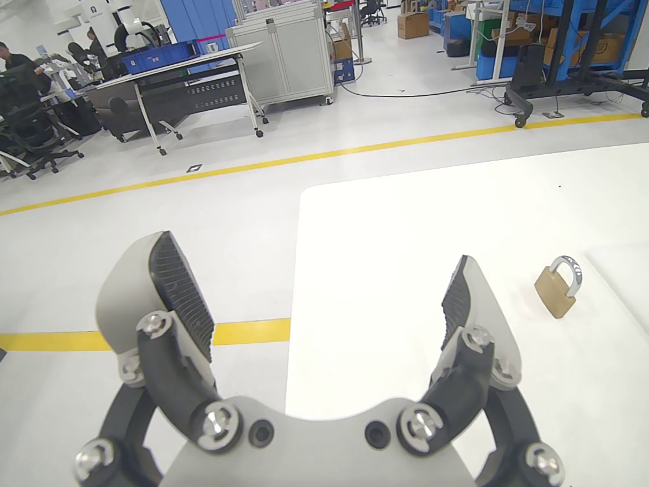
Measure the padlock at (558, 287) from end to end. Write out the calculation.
Physical size ~ 5.1 cm
Opposite edges: (543, 302), (580, 268)
Size in pixels = sqrt((580 - 543)**2 + (302 - 268)**2) = 50 px
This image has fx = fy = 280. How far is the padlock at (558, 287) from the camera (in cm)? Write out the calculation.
Depth = focal length * physical size / size in pixels = 280 * 5.1 / 50 = 28.6 cm
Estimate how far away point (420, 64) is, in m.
3.274
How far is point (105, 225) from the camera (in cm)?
193.9
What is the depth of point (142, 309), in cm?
8.6
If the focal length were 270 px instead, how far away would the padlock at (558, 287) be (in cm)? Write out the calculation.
Depth = focal length * physical size / size in pixels = 270 * 5.1 / 50 = 27.5 cm
